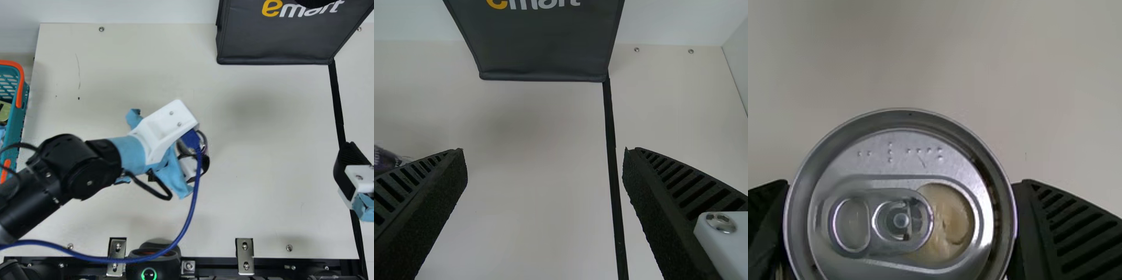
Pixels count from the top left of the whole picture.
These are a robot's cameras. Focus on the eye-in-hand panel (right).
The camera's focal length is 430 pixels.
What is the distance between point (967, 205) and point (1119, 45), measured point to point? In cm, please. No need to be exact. around 27 centimeters
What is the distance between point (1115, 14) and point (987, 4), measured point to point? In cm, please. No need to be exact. around 10 centimeters
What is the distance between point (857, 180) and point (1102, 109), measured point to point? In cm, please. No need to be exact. around 25 centimeters
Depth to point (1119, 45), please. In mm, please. around 327 millimeters
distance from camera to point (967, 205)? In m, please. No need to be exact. around 0.11 meters
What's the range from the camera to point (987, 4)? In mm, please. around 328 millimeters
